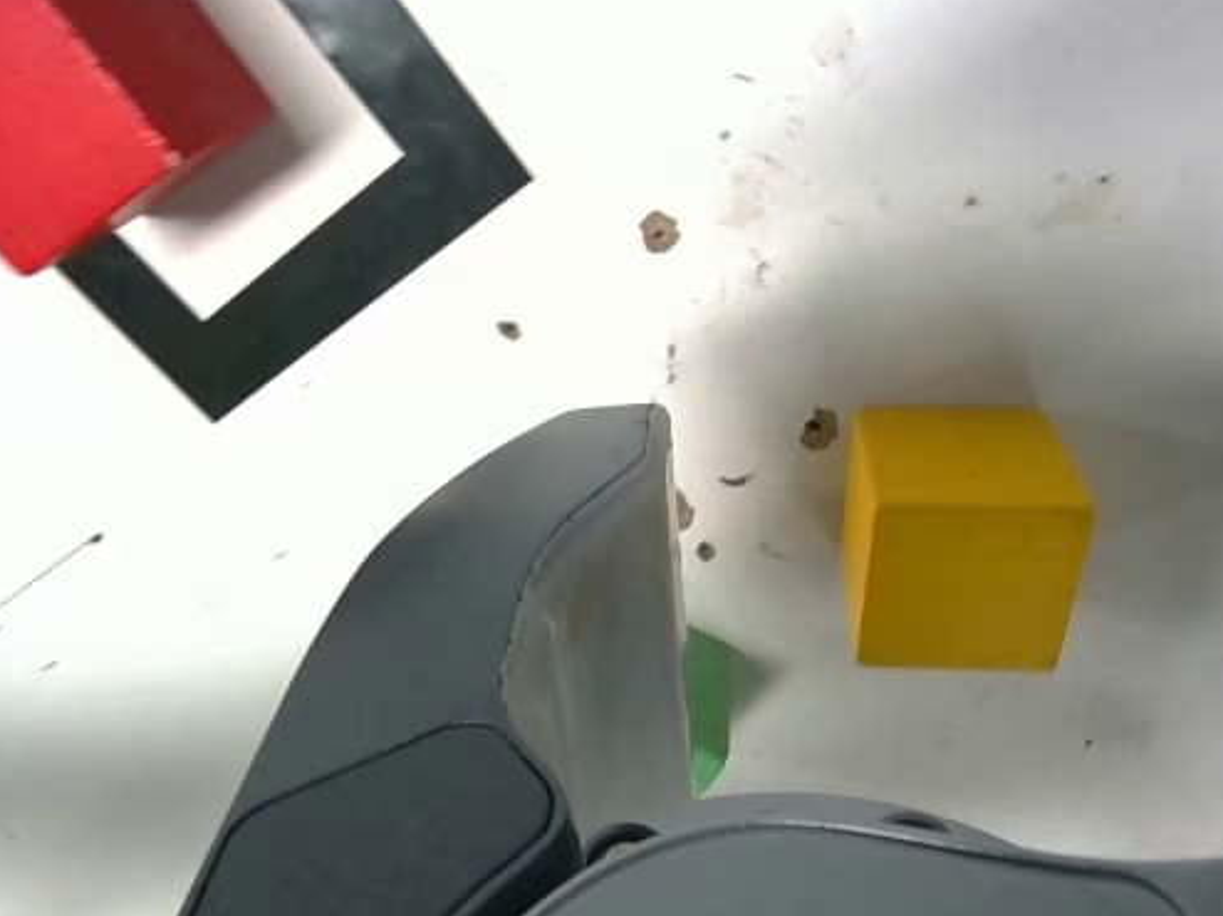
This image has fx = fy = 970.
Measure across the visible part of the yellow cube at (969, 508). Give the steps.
Actual size ≈ 5.6 cm
Edge pixels: (969, 407), (969, 669)
Size in pixels = 669 - 407 = 262 px
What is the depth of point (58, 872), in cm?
32.3
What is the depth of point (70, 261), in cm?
20.6
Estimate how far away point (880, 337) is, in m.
0.202
